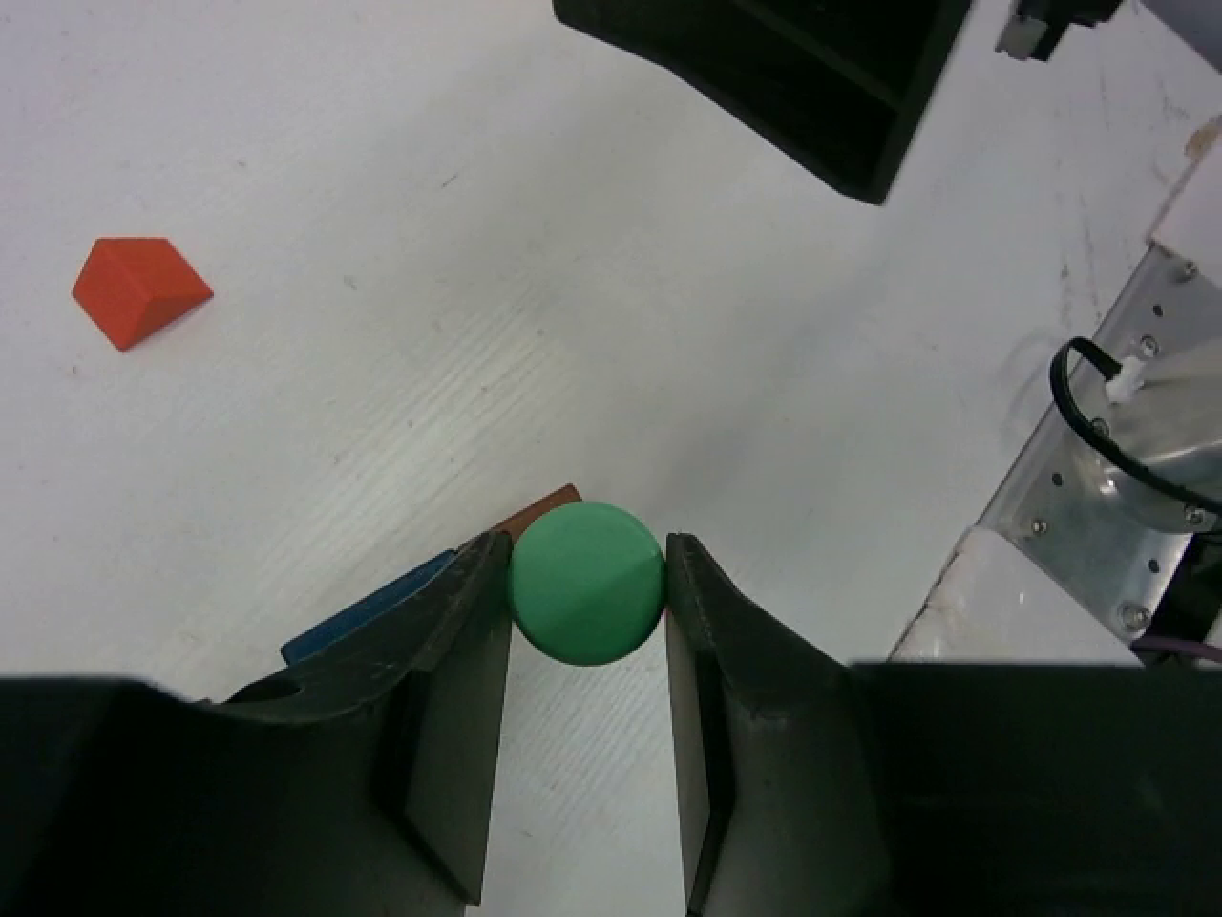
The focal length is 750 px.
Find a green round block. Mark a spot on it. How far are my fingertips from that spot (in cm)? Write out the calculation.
Where the fingertips would meet: at (582, 587), depth ~ 14.8 cm
Green round block: at (587, 568), depth ~ 14.1 cm
Ahead = object depth - fingertip depth = 14.1 - 14.8 = -0.7 cm
Right of the fingertips ~ 0.1 cm
Down from the fingertips ~ -0.5 cm
Distance = sqrt(ahead**2 + right**2 + down**2) = sqrt((-0.7)**2 + 0.1**2 + (-0.5)**2) = 0.9 cm
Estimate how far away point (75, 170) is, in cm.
29.4
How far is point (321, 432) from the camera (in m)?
0.294
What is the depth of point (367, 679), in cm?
7.8
